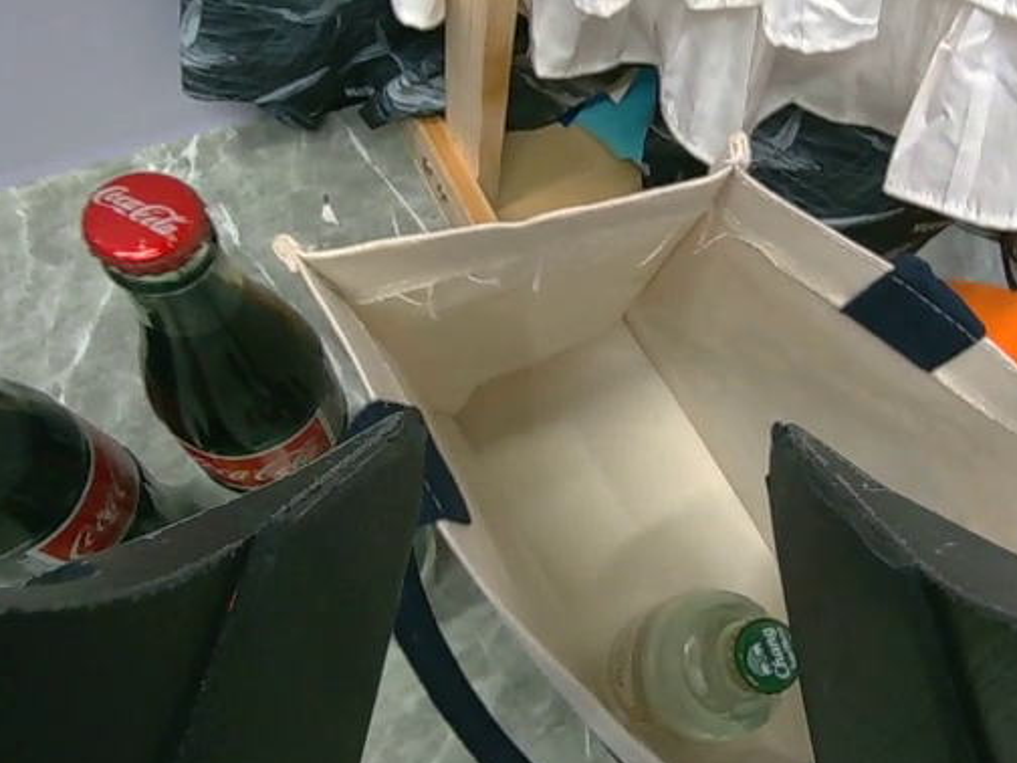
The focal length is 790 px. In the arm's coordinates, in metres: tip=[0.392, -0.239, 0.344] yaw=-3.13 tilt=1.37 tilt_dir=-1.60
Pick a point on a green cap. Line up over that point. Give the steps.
Green cap: at (761, 648)
Going straight down, the gripper lands at: (485, 640)
Error right in the image ≈ 0.093 m
Error up in the image ≈ -0.018 m
Image right, in the arm's axes = (cos(yaw), sin(yaw)) = (cos(-3.13), sin(-3.13)) = (-1.000, -0.012)
Image up, in the arm's axes = (-sin(yaw), cos(yaw)) = (0.012, -1.000)
Move = error right × image right + error up × image up = 0.093 × (-1.000, -0.012) + (-0.018) × (0.012, -1.000) = (-0.093, 0.017) m
Goal = tip + move = (0.392, -0.239) + (-0.093, 0.017) = (0.299, -0.222) m
Distance to move = √((-0.093)² + 0.017²) = 0.095 m
Lined up before the move (within 0.02 m)? 0.095 ≥ 0.02, so no
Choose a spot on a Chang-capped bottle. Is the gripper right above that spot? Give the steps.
Chang-capped bottle: at (703, 669)
Going straight down, the gripper lands at: (485, 640)
Error right in the image ≈ 0.080 m
Error up in the image ≈ -0.024 m
Image right, in the arm's axes = (cos(yaw), sin(yaw)) = (cos(-3.13), sin(-3.13)) = (-1.000, -0.012)
Image up, in the arm's axes = (-sin(yaw), cos(yaw)) = (0.012, -1.000)
Move = error right × image right + error up × image up = 0.080 × (-1.000, -0.012) + (-0.024) × (0.012, -1.000) = (-0.080, 0.023) m
Goal = tip + move = (0.392, -0.239) + (-0.080, 0.023) = (0.312, -0.216) m
Distance to move = √((-0.080)² + 0.023²) = 0.083 m
Lined up (within 0.02 m)? 0.083 ≥ 0.02, so no
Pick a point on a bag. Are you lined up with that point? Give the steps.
Bag: at (600, 358)
Going straight down, the gripper lands at: (485, 640)
Error right in the image ≈ 0.056 m
Error up in the image ≈ 0.171 m
Image right, in the arm's axes = (cos(yaw), sin(yaw)) = (cos(-3.13), sin(-3.13)) = (-1.000, -0.012)
Image up, in the arm's axes = (-sin(yaw), cos(yaw)) = (0.012, -1.000)
Move = error right × image right + error up × image up = 0.056 × (-1.000, -0.012) + 0.171 × (0.012, -1.000) = (-0.054, -0.172) m
Goal = tip + move = (0.392, -0.239) + (-0.054, -0.172) = (0.338, -0.411) m
Distance to move = √((-0.054)² + (-0.172)²) = 0.180 m
Lined up (within 0.02 m)? 0.180 ≥ 0.02, so no
